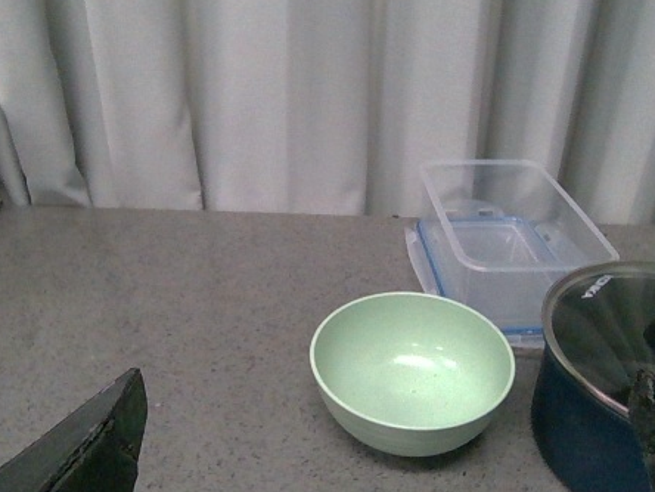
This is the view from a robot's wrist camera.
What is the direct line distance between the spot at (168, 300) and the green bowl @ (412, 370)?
24.0 cm
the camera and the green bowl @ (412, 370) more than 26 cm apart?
Yes
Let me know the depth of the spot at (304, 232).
66.5 cm
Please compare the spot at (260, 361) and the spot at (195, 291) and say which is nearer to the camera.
The spot at (260, 361)
